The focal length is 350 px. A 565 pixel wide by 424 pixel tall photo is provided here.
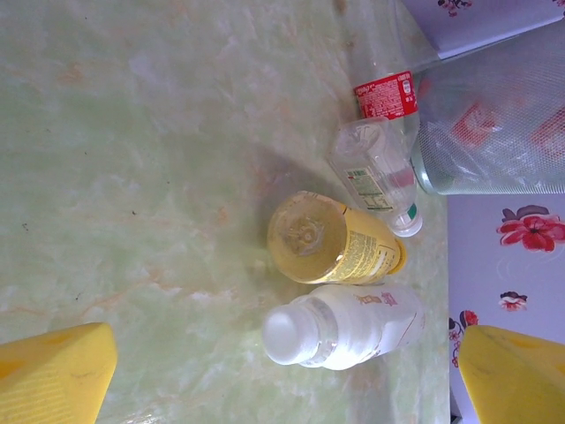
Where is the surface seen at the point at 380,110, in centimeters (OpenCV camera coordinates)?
(10.9, -11.3, 38.7)

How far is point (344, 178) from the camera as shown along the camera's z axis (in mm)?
362

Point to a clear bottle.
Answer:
[380,172]

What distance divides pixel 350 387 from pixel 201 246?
250mm

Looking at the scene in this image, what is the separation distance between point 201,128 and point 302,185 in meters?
0.12

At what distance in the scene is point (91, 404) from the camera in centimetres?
8.6

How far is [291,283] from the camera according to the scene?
30.6cm

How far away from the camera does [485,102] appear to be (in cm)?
45.7

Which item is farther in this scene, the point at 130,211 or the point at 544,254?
the point at 544,254

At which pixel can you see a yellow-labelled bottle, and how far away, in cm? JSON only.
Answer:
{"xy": [332, 240], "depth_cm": 23.3}

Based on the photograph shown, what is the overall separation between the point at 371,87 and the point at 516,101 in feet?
0.66

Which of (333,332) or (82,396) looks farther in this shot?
(333,332)

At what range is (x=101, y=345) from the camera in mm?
87

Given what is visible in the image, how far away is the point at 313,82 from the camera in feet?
1.14

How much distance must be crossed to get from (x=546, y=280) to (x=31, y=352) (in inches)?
30.25

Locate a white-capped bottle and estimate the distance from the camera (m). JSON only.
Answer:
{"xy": [340, 325], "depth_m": 0.252}

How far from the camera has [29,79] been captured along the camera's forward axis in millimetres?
165

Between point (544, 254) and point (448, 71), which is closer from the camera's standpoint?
point (448, 71)

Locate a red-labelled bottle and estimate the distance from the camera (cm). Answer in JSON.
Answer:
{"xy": [384, 93], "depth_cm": 37.8}

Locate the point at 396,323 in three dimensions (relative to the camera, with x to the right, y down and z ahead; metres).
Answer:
(0.102, 0.100, 0.309)

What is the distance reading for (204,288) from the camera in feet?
0.77
